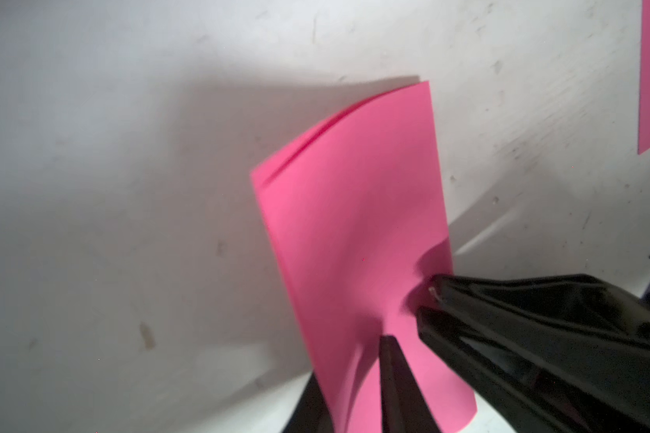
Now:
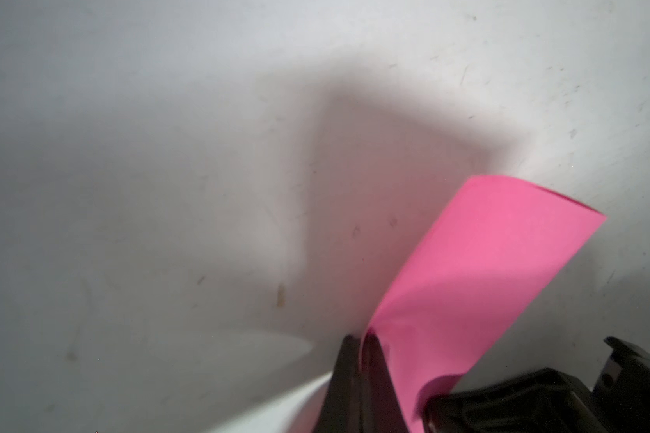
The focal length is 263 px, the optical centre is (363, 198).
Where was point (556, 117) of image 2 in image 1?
[467, 51]
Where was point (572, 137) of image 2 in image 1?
[498, 71]
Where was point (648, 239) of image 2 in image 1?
[630, 169]
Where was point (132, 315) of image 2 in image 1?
out of view
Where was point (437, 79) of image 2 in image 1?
[273, 39]
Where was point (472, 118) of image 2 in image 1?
[342, 79]
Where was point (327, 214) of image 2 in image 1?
[175, 237]
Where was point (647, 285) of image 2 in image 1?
[638, 219]
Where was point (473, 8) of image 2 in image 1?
out of view
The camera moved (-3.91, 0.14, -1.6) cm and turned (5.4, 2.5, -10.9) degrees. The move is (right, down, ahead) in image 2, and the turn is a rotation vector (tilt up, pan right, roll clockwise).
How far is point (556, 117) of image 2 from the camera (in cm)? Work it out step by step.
In image 1: (467, 51)
Lens distortion: small, but non-square pixels can throw off triangulation
Estimated depth ≈ 10.0 cm
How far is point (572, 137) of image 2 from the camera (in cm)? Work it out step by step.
In image 1: (498, 71)
Lens distortion: small, but non-square pixels can throw off triangulation
Estimated depth ≈ 10.6 cm
